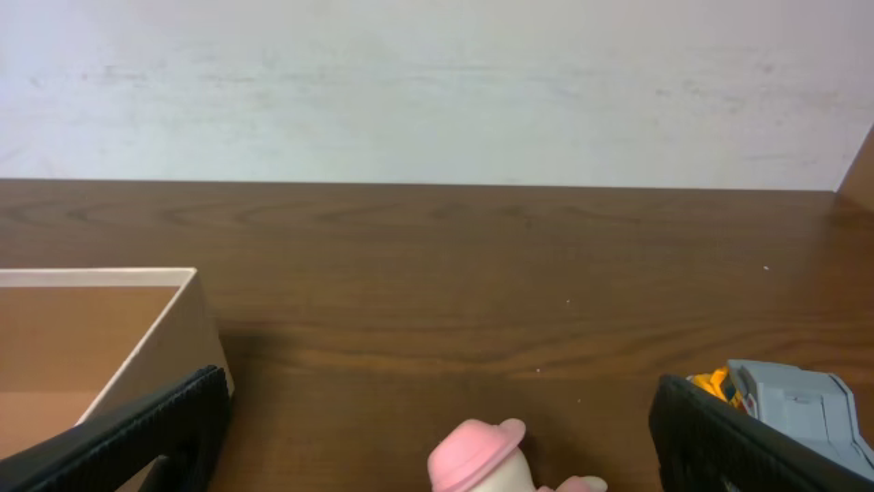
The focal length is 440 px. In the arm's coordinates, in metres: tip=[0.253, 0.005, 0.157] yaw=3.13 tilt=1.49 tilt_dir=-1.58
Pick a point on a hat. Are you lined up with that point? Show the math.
Hat: at (474, 448)
Where the gripper would land, going straight down: below the image
Offset right in the image ≈ 0.015 m
Offset up in the image ≈ 0.074 m
Image right, in the arm's axes = (cos(yaw), sin(yaw)) = (cos(3.13), sin(3.13)) = (-1.000, 0.012)
Image up, in the arm's axes = (-sin(yaw), cos(yaw)) = (-0.012, -1.000)
Move = offset right · image right + offset up · image up = 0.015 · (-1.000, 0.012) + 0.074 · (-0.012, -1.000) = (-0.016, -0.074) m
New position = tip + move = (0.253, 0.005) + (-0.016, -0.074) = (0.237, -0.069) m
Length of the move = √((-0.016)² + (-0.074)²) = 0.076 m
Lined up (within 0.02 m)? 0.076 ≥ 0.02, so no
